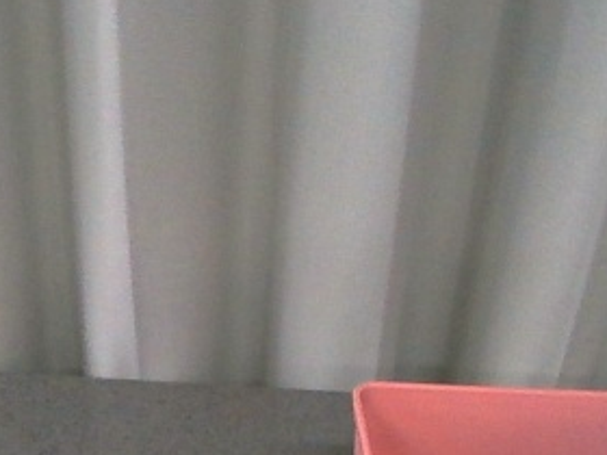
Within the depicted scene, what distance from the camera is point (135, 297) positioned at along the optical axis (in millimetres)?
669

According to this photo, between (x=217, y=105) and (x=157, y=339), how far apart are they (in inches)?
7.77

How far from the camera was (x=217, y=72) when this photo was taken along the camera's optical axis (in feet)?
2.073

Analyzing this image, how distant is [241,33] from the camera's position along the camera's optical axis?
2.076 feet

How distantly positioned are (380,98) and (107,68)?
0.618 ft

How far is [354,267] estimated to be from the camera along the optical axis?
0.682 m

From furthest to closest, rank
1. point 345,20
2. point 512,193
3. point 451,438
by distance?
point 512,193 > point 345,20 > point 451,438

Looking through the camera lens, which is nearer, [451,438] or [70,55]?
[451,438]

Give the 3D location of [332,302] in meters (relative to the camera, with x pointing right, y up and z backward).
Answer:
(0.022, -0.061, -0.697)

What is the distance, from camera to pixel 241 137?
0.669 meters

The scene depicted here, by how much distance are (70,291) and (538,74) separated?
15.78 inches

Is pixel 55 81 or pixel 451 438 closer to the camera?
pixel 451 438

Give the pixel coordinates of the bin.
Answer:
(521, 414)

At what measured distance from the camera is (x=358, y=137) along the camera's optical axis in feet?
2.094

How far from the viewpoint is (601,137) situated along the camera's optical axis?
0.633 metres

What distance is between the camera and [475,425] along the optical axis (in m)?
0.539

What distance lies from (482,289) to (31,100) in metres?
0.390

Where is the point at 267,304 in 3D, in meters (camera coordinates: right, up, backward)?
(-0.031, -0.065, -0.729)
